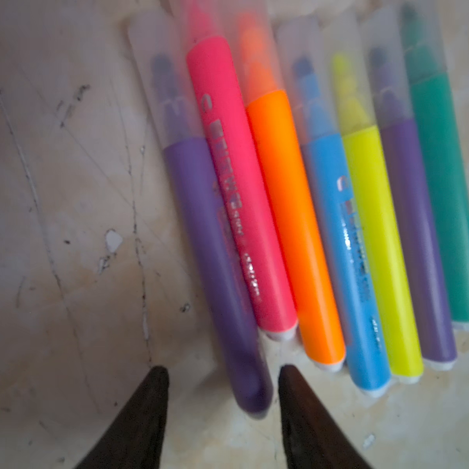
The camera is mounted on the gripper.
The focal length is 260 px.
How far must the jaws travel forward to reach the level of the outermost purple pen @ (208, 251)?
1.5 cm
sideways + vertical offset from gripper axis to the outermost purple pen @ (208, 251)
0.4 cm to the left, 4.2 cm up
